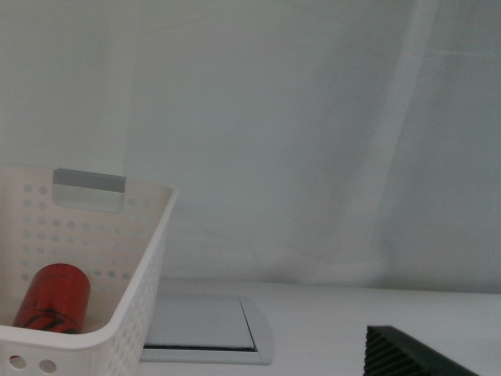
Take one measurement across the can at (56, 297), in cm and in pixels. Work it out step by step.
Actual size ≈ 5.3 cm
Opposite edges: (26, 292), (87, 304)
Size in pixels = √((87 − 26)² + (304 − 292)²) = 62 px
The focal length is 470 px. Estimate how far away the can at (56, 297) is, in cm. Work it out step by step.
Distance = focal length × actual size / size in pixels = 470 × 5.3 / 62 = 40.2 cm
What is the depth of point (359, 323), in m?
0.50
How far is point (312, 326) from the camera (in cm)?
48.9
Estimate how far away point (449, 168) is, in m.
0.57
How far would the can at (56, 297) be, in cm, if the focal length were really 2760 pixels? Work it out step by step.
Distance = focal length × actual size / size in pixels = 2760 × 5.3 / 62 = 235.9 cm
